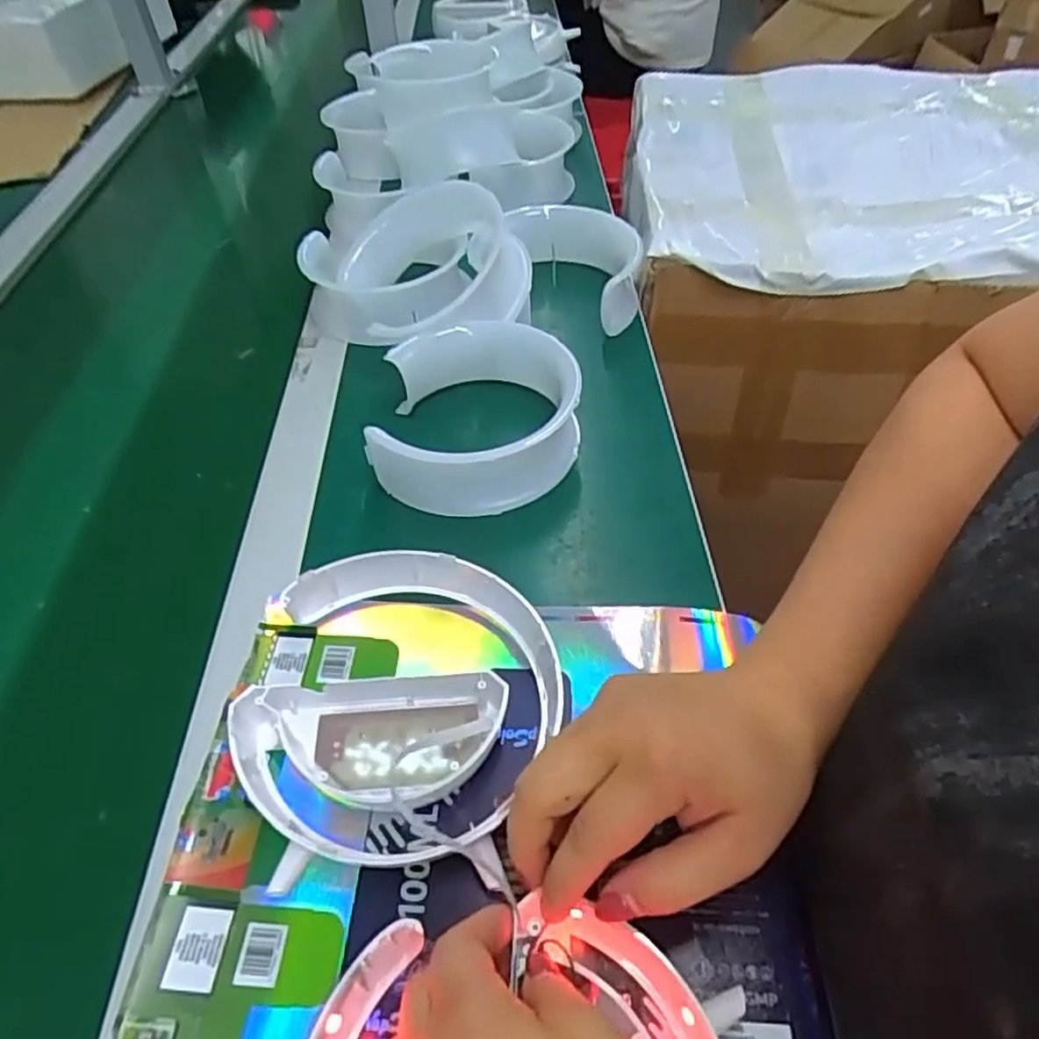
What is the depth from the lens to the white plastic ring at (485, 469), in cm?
48.0
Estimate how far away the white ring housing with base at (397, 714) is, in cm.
34.1
